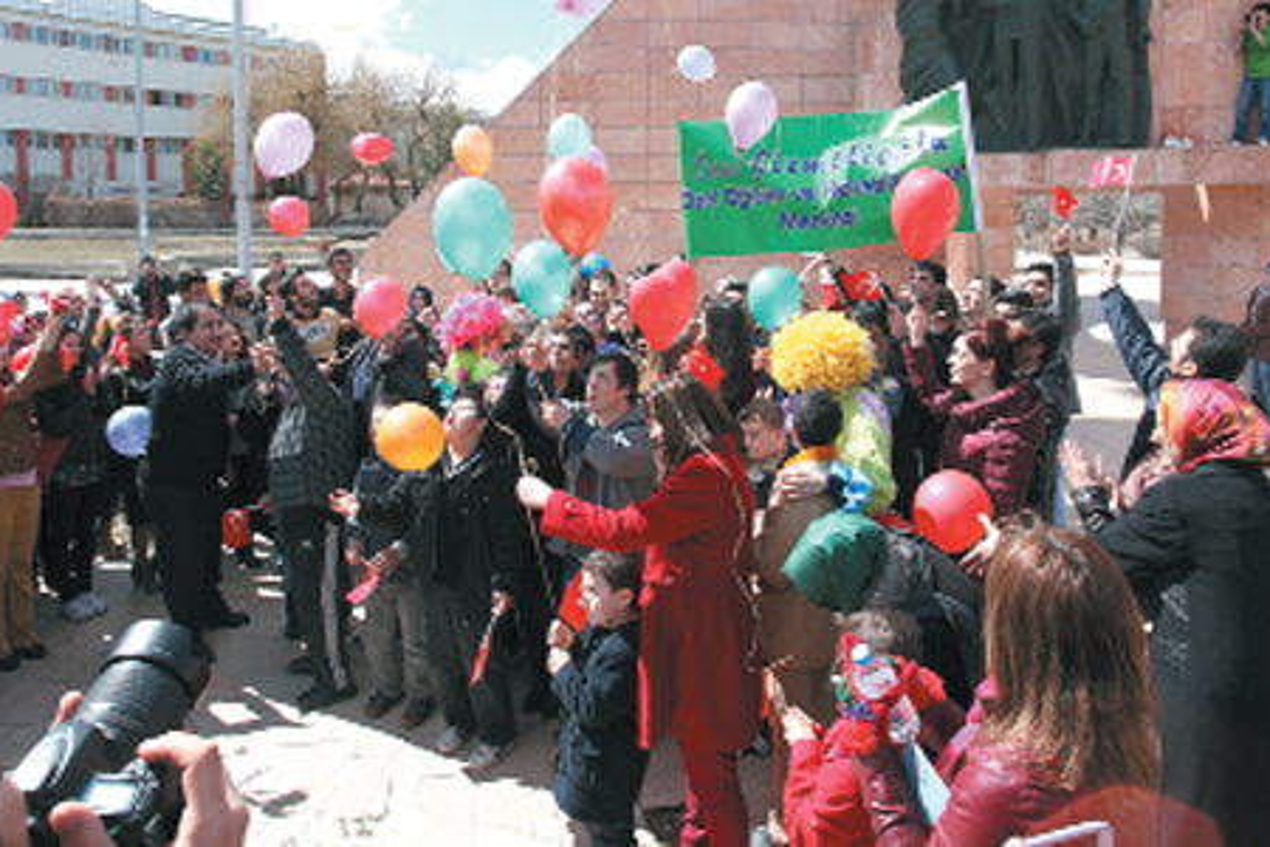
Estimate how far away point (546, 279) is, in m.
5.395
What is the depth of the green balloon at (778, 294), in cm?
638.3
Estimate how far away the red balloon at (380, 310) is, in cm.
592.2
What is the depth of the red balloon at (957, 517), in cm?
357.0
